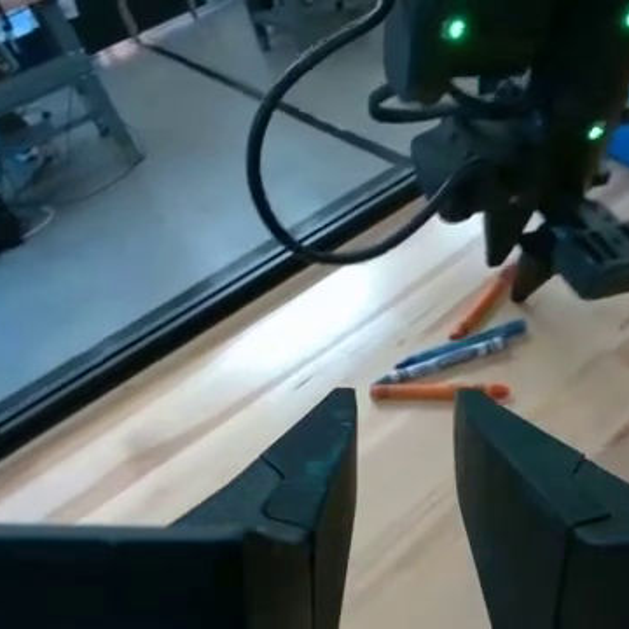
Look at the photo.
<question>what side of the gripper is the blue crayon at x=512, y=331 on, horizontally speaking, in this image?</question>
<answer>right</answer>
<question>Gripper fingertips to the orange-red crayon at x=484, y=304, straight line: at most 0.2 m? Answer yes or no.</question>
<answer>no</answer>
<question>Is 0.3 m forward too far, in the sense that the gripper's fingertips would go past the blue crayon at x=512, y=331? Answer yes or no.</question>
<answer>yes</answer>
